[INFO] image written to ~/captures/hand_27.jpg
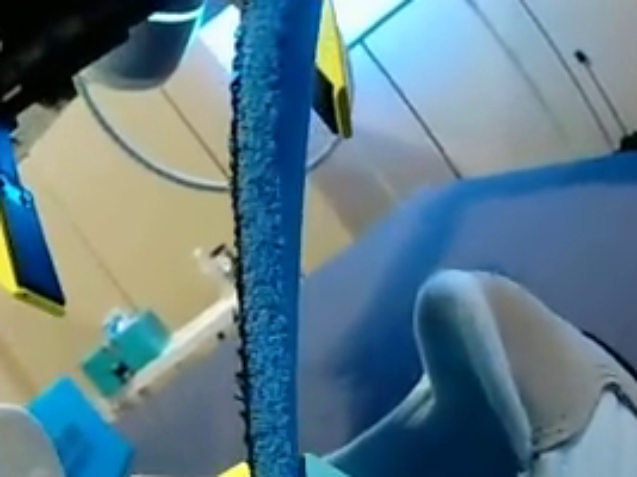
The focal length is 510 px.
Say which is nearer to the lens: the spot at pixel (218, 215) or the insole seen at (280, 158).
The insole seen at (280, 158).
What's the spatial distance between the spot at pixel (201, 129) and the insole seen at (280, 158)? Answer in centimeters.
216 cm.
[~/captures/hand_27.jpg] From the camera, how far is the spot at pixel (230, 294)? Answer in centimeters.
198 cm.
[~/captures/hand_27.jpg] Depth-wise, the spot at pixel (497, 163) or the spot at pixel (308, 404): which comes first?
The spot at pixel (308, 404).
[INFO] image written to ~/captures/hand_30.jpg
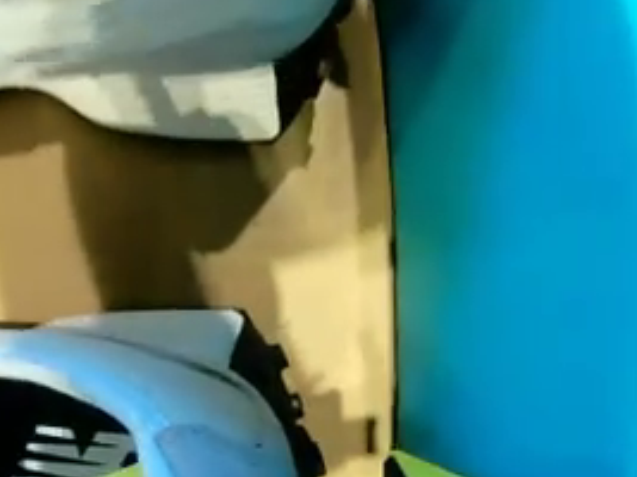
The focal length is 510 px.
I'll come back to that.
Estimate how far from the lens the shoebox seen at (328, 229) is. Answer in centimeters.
20 cm.
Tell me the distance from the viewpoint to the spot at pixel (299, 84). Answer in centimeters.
18 cm.
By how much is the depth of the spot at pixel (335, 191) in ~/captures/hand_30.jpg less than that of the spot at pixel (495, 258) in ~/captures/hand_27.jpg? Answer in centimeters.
24 cm.
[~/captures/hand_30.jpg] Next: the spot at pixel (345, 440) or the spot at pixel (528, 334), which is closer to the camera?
The spot at pixel (528, 334).
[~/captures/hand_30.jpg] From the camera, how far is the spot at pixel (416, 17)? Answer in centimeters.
17 cm.
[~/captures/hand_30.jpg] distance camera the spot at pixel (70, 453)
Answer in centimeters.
16 cm.
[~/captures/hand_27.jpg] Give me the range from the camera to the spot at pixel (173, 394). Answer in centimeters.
78 cm.
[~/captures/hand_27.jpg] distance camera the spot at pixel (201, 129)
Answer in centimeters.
210 cm.
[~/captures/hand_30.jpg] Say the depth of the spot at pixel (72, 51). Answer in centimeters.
12 cm.
